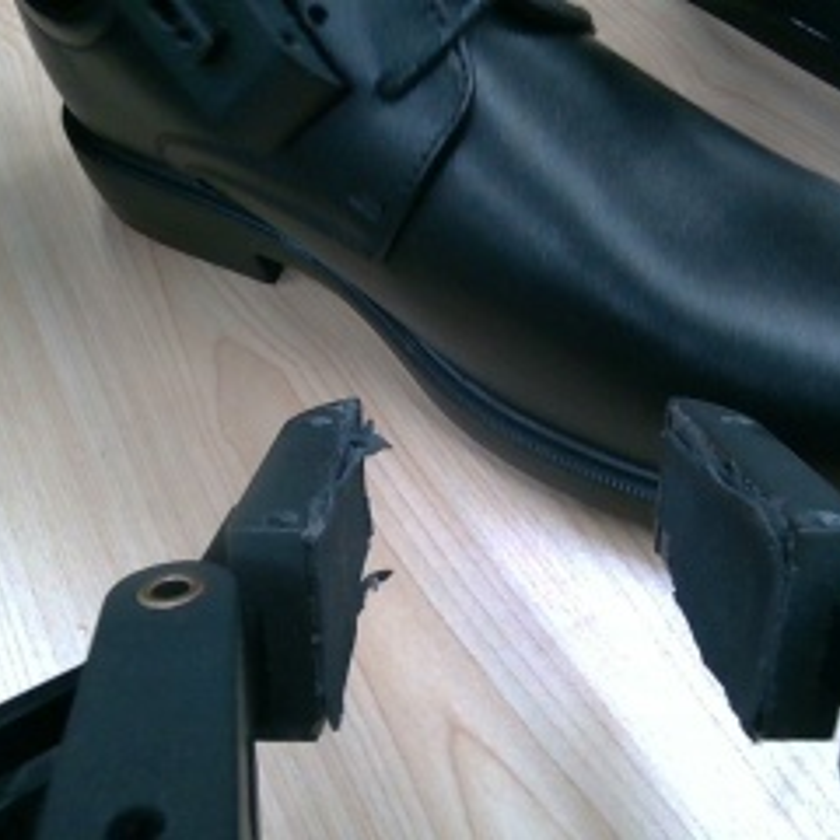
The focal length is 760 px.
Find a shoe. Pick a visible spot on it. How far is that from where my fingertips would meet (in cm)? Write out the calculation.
Where the fingertips would meet: pixel (513, 463), depth ≈ 11.2 cm
Shoe: pixel (596, 264), depth ≈ 15.4 cm
Forward = object depth - fingertip depth = 15.4 - 11.2 = 4.2 cm
Right of the fingertips ≈ 2.0 cm
Down from the fingertips ≈ -3.8 cm
Total distance = √(forward² + right² + down²) = √(4.2² + 2.0² + (-3.8)²) = 6.0 cm
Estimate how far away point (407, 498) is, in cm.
18.9
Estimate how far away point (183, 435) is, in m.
0.21
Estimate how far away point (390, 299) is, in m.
0.18
